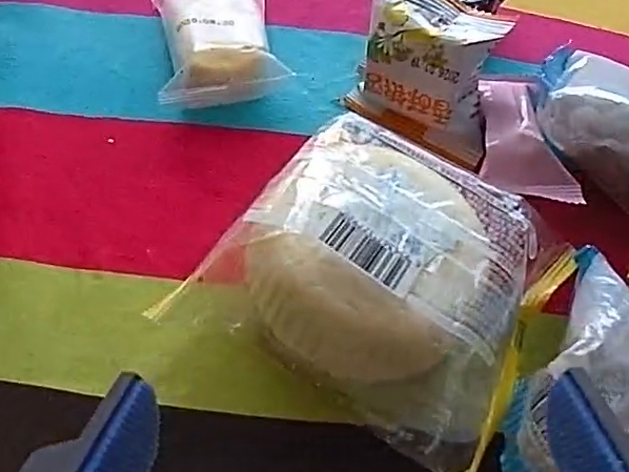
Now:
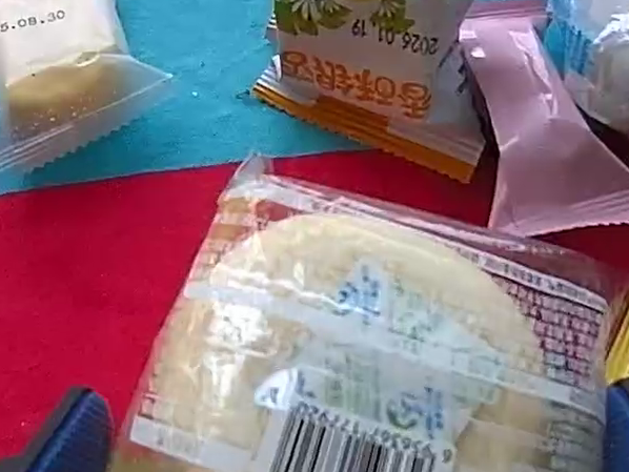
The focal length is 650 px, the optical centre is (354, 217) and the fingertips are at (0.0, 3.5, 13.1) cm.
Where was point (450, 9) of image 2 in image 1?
[469, 57]
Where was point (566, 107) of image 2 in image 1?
[533, 130]
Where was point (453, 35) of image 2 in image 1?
[473, 80]
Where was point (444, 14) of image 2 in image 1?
[465, 58]
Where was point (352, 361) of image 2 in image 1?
[378, 203]
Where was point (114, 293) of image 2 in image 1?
[229, 190]
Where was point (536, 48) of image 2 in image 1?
[524, 97]
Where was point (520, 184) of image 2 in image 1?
[494, 167]
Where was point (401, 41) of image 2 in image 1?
[438, 72]
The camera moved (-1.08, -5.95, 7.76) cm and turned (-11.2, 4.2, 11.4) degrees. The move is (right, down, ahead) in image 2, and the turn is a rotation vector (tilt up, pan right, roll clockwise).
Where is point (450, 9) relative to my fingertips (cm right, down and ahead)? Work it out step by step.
Same point in image 1: (469, 57)
Lens distortion: small
Without the rotation = (469, 57) rotated by (11.2, -4.2, -11.4) degrees = (378, -100)
Shift in y = -100 - 9 = -109 px
Pixels from centre = -100 - 217 = -317 px
Depth = (focal length · move down - pixels from centre · move ahead) / shift = (650 · (-5.95) - (-317) · 7.76) / (-109) = (-3867.5 - (-2459.92)) / (-109) = -1407.58 / (-109) = 12.9 cm
Right of the camera ≈ 2.0 cm
Down from the camera ≈ -4.3 cm
Offset = (right, down, depth) - fingertips = (2.0, -4.3, 12.9) - (0.0, 3.5, 13.1) = (2.0, -7.8, -0.2) cm
Between the fingers? no
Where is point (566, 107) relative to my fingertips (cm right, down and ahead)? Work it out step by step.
Same point in image 1: (533, 130)
Lens distortion: small
Without the rotation = (533, 130) rotated by (11.2, -4.2, -11.4) degrees = (456, -32)
Shift in y = -32 - 107 = -139 px
Pixels from centre = -32 - 217 = -249 px
Depth = (focal length · move down - pixels from centre · move ahead) / shift = (650 · (-5.95) - (-249) · 7.76) / (-139) = (-3867.5 - (-1932.24)) / (-139) = -1935.26 / (-139) = 13.9 cm
Right of the camera ≈ 4.8 cm
Down from the camera ≈ -2.5 cm
Offset = (right, down, depth) - fingertips = (4.8, -2.5, 13.9) - (0.0, 3.5, 13.1) = (4.8, -6.0, 0.8) cm
Between the fingers? no
